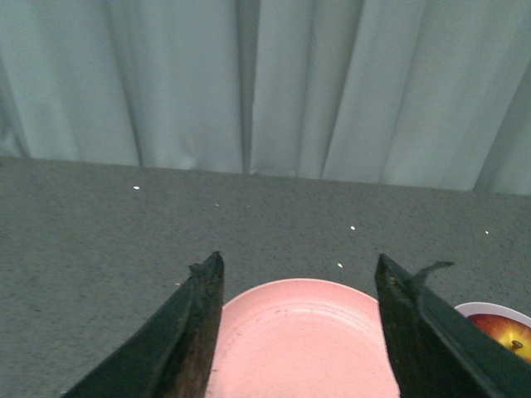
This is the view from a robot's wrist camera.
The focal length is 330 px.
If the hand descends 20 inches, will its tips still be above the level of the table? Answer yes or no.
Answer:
No.
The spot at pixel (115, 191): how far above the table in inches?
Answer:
0 inches.
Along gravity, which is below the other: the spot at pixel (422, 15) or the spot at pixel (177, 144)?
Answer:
The spot at pixel (177, 144).
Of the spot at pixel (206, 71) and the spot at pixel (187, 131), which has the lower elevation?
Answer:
The spot at pixel (187, 131).
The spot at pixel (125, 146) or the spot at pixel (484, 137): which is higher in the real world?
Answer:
The spot at pixel (484, 137).
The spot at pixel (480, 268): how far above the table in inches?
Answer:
0 inches.
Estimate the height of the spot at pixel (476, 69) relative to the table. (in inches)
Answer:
8 inches.
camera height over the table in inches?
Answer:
12 inches.
